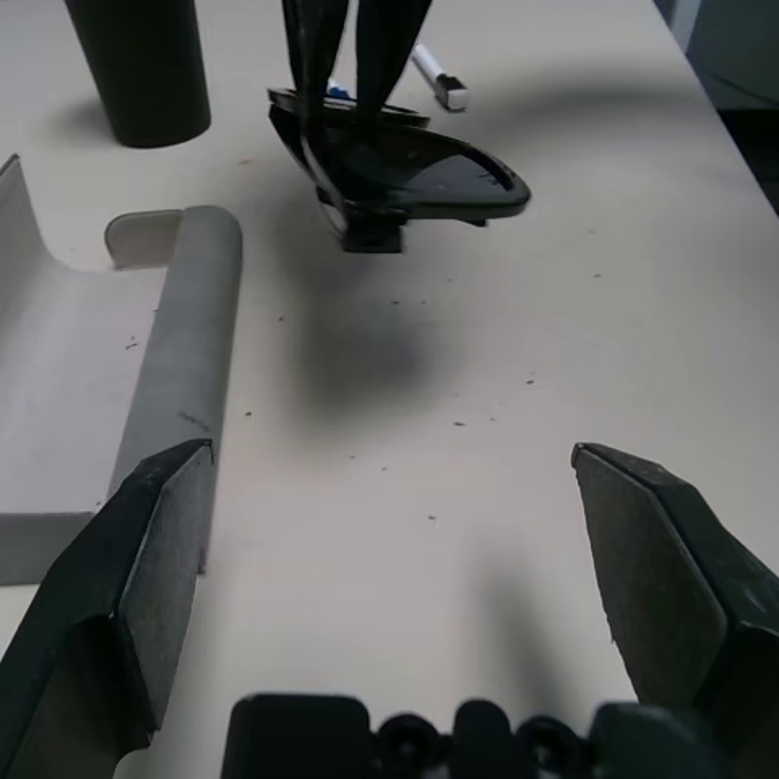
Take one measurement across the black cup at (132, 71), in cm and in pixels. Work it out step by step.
Real span: about 6.3 cm
Edge pixels: (93, 77), (202, 61)
Span in pixels = sqrt((202 - 93)^2 + (77 - 61)^2) = 110 px
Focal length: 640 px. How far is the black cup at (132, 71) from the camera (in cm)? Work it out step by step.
Distance = focal length * real span / span in pixels = 640 * 6.3 / 110 = 36.7 cm
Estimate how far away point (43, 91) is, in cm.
46.9
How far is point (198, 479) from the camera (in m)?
0.115
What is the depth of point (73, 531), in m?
0.156
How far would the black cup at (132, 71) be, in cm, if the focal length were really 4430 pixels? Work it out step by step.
Distance = focal length * real span / span in pixels = 4430 * 6.3 / 110 = 253.7 cm
